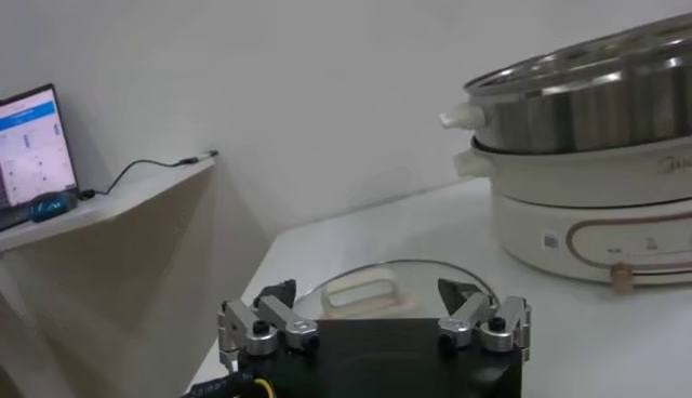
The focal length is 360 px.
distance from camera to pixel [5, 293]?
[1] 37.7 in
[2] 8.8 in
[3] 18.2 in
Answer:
[1] 37.7 in
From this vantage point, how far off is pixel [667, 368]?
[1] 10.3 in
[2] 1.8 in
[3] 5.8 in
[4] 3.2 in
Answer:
[1] 10.3 in
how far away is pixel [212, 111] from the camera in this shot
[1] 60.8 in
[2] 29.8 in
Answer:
[2] 29.8 in
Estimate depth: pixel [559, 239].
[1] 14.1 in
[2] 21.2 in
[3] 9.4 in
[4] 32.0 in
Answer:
[1] 14.1 in
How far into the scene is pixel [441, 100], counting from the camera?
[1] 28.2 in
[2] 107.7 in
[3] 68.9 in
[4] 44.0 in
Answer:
[1] 28.2 in
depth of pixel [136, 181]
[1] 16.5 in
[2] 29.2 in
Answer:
[2] 29.2 in
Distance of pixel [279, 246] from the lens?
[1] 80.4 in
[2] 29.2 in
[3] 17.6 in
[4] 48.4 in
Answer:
[2] 29.2 in
